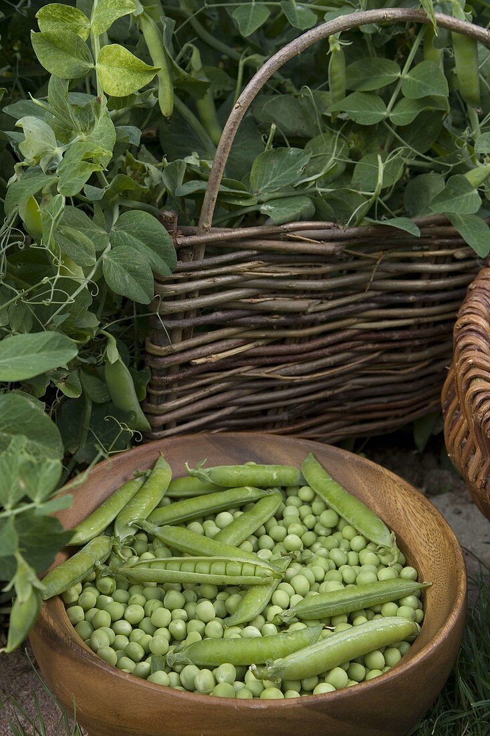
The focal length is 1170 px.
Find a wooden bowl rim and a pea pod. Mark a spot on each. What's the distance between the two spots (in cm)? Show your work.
Wooden bowl rim: at (286, 703), depth ≈ 60.5 cm
Pea pod: at (338, 648), depth ≈ 66.0 cm
Gap across the image ≈ 3.5 cm
Depth gap = 66.0 − 60.5 = 5.5 cm
Total distance = √(gap across the image² + depth gap²) = √(3.5² + 5.5²) = 6.5 cm
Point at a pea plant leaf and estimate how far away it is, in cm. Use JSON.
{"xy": [146, 240], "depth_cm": 72.5}
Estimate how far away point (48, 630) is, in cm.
64.1
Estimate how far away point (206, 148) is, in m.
0.844
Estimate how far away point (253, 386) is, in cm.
84.0
